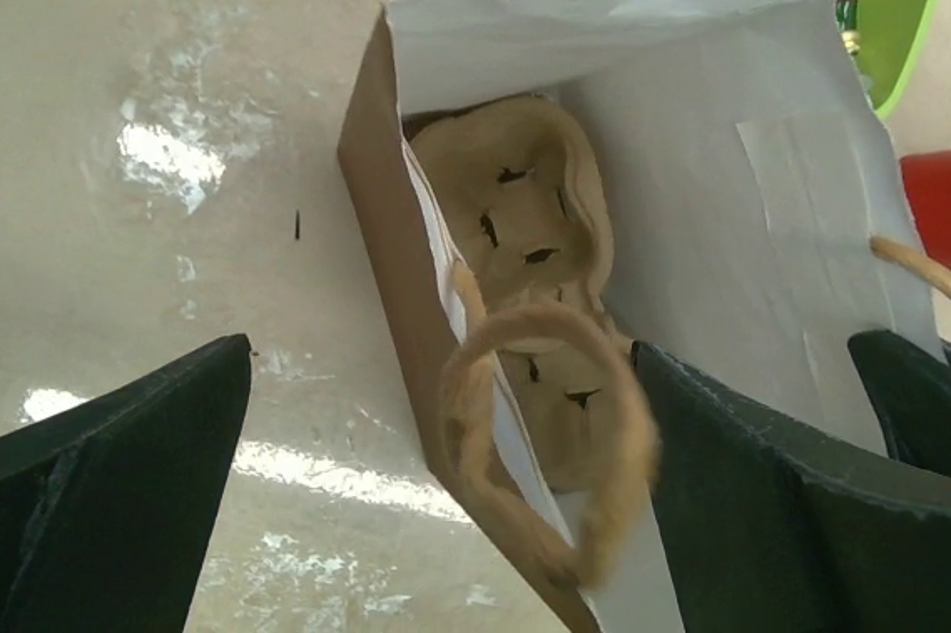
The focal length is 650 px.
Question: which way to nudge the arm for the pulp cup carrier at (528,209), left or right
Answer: Right.

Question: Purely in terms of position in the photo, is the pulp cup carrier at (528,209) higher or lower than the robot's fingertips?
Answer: Higher.

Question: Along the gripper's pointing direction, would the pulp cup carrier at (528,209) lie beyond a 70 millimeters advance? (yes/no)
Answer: Yes.

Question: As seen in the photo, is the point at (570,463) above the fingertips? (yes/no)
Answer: No.

